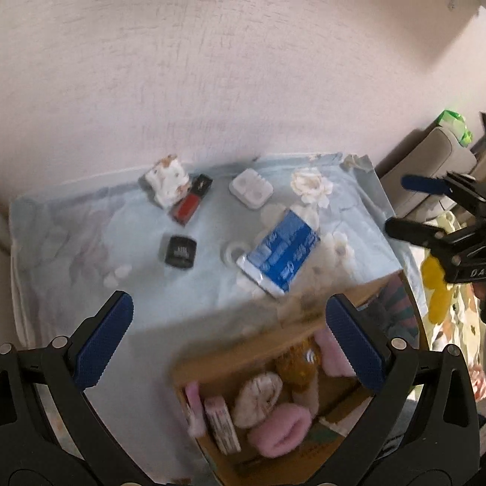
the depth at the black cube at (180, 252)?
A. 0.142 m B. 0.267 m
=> B
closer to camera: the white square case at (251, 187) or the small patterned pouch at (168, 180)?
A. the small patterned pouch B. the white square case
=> A
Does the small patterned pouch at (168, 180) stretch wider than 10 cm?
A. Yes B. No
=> B
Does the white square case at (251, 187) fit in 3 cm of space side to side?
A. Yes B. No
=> B
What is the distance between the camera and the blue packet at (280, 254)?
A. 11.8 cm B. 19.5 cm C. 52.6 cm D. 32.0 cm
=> D
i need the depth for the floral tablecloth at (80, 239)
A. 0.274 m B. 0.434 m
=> A
